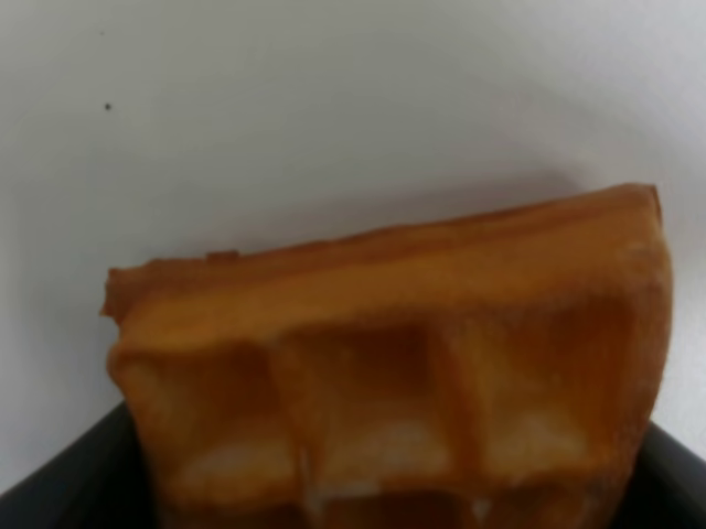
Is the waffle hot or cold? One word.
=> Unknown
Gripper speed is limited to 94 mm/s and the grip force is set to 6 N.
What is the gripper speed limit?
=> The gripper speed limit is 94 mm/s.
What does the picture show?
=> A close-up of a golden-brown waffle in front of a plain pale surface, with dark shapes at the lower corners.
What's the range from the camera to the waffle at (397, 363)?
=> 8.8 cm.
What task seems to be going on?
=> Picking up or moving a waffle.
